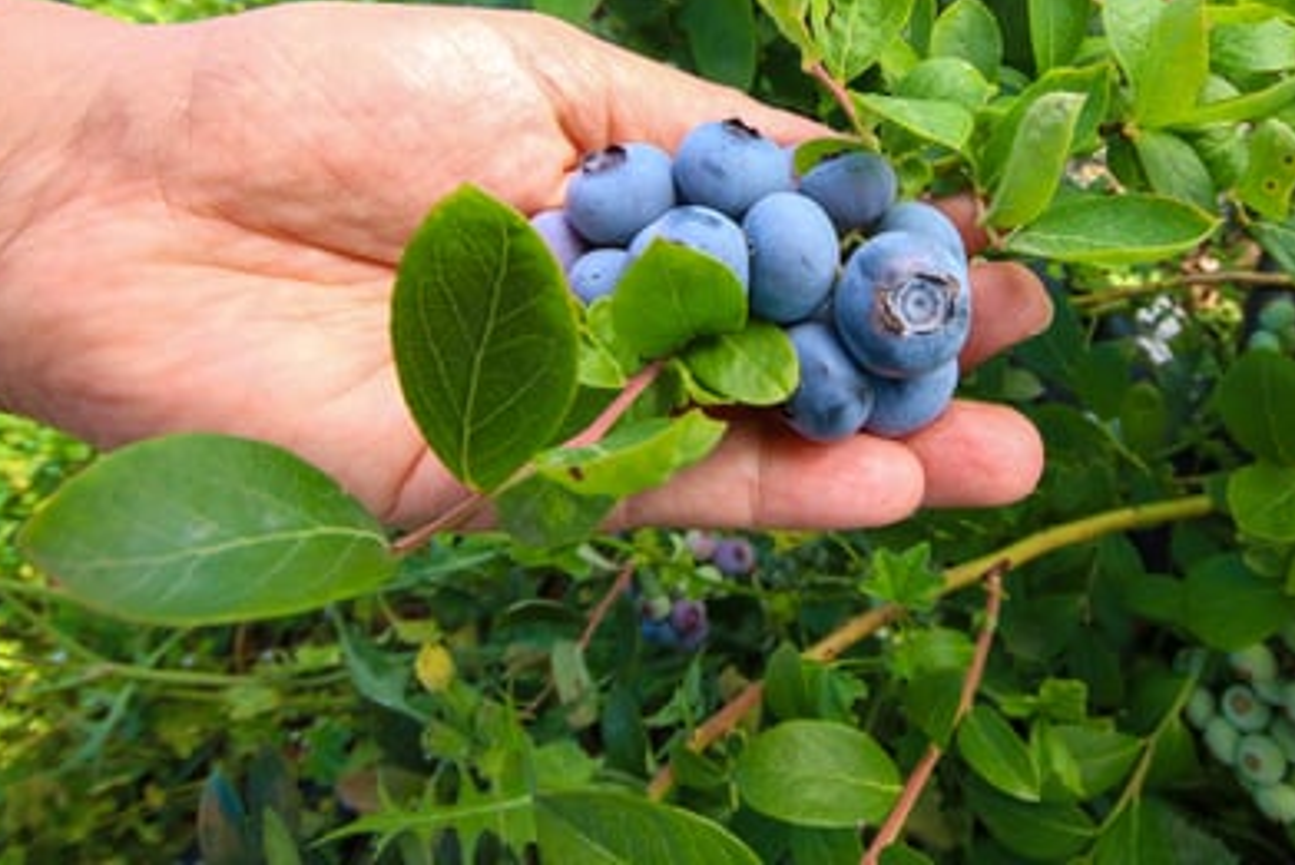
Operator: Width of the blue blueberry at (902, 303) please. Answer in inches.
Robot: about 0.8 in
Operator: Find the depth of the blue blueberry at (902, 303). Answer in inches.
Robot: about 7.6 in
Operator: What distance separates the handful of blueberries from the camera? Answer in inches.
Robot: about 7.6 in
